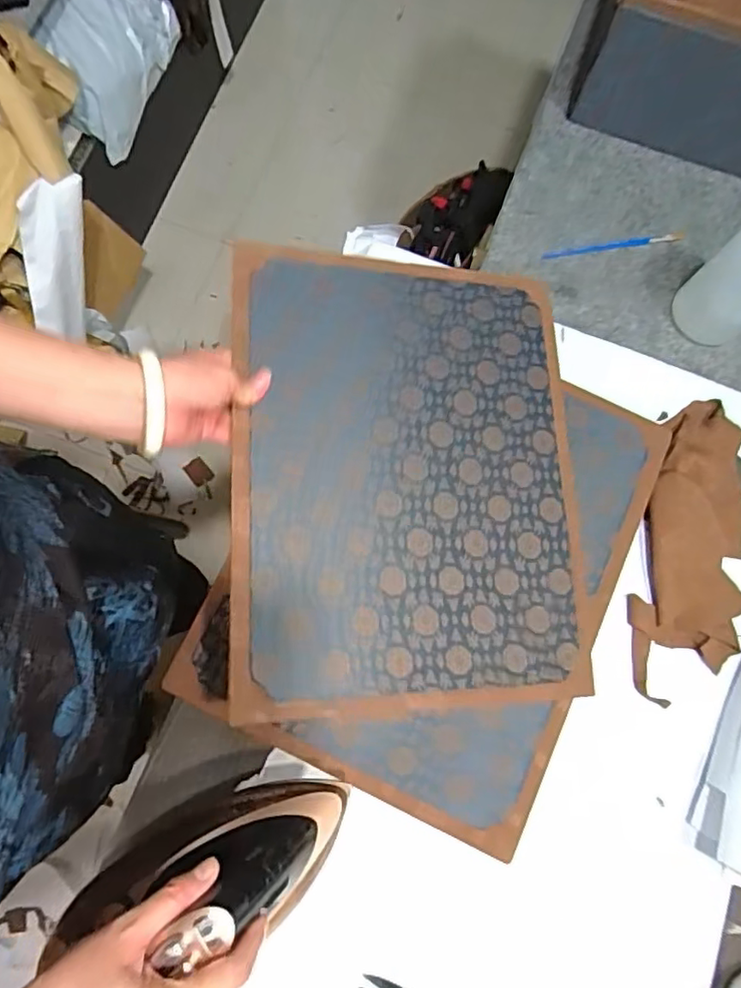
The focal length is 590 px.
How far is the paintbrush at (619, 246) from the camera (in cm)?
69.0
